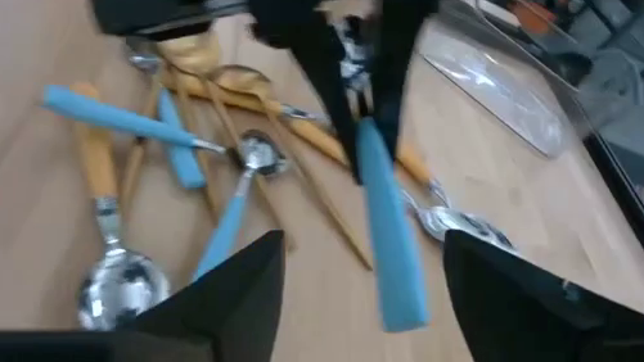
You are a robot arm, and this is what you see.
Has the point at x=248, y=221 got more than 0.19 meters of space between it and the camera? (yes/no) Yes
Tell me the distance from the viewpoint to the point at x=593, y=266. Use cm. 41.0 centimeters
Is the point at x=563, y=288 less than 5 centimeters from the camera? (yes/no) No
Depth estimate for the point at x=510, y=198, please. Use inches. 16.5 inches
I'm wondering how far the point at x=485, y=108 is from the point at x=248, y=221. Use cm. 36.5 centimeters
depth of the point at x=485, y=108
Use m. 0.511 meters
